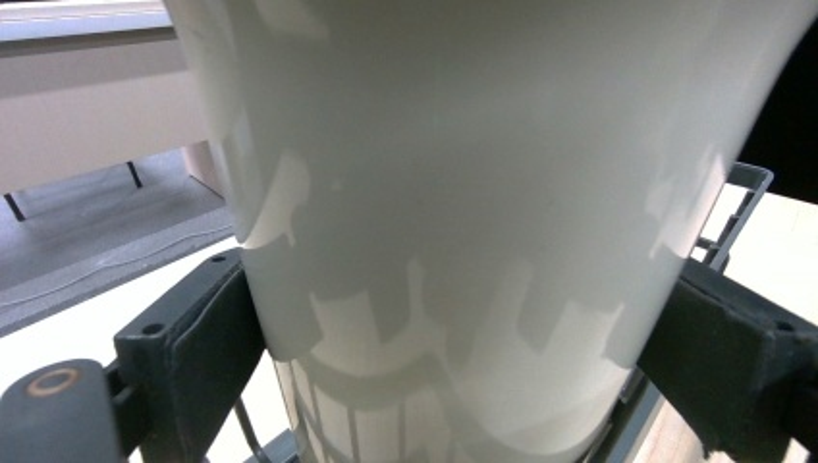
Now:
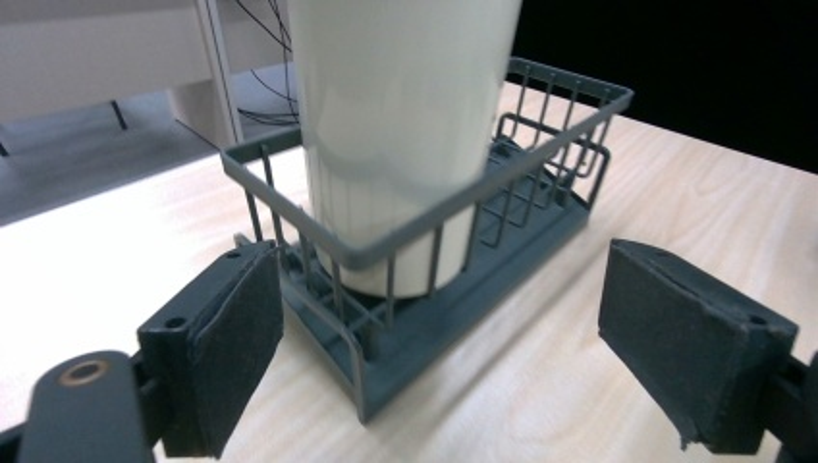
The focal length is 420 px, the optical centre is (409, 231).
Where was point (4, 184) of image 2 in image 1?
[18, 249]
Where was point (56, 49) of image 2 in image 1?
[69, 116]
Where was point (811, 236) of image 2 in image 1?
out of view
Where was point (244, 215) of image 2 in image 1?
hidden
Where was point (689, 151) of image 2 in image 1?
[784, 217]
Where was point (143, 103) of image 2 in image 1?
[159, 160]
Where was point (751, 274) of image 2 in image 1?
out of view
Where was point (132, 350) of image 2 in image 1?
out of view
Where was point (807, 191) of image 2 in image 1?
out of view
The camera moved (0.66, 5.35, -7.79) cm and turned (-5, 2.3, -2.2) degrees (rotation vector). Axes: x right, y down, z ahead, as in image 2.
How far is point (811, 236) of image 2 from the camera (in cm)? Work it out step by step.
In image 1: out of view, so can't triangulate
Estimated depth ≈ 32.8 cm
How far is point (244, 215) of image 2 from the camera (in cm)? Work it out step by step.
In image 1: hidden, so can't triangulate
Estimated depth ≈ 31.7 cm
